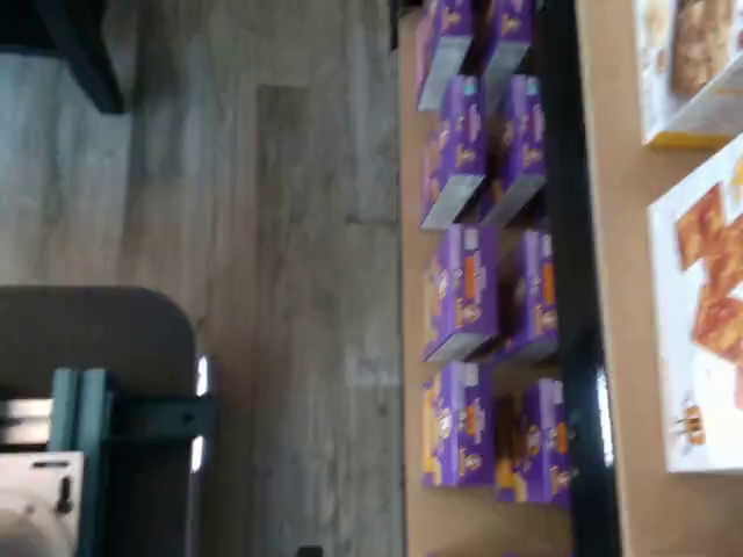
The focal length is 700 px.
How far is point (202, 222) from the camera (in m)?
1.102
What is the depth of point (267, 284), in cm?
108.7
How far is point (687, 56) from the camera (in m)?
0.349
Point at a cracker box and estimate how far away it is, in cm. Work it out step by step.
Location: (694, 223)
Opposite edges: (695, 171), (695, 471)
Apparent size = 471 - 171 = 300 px
Physical size ≈ 14.1 cm
Depth = focal length × physical size / apparent size = 700 × 14.1 / 300 = 32.9 cm
